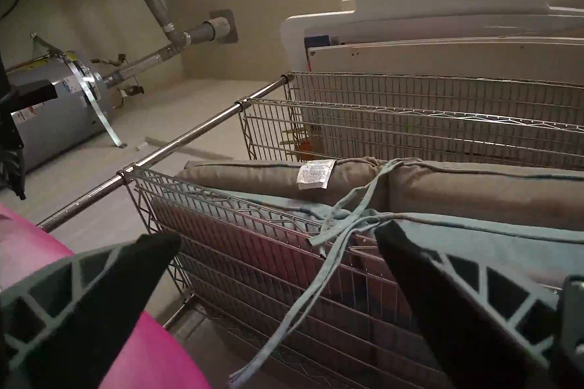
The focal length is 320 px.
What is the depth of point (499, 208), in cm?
39.7
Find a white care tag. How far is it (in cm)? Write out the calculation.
Position in the image: (313, 174)
Opposite edges: (297, 175), (330, 173)
Apparent size = sqrt((330 - 297)**2 + (175 - 173)**2) = 33 px
Actual size ~ 5.4 cm
Depth = focal length * actual size / apparent size = 320 * 5.4 / 33 = 52.4 cm
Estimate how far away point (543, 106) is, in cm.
67.2
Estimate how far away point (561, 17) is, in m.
0.630
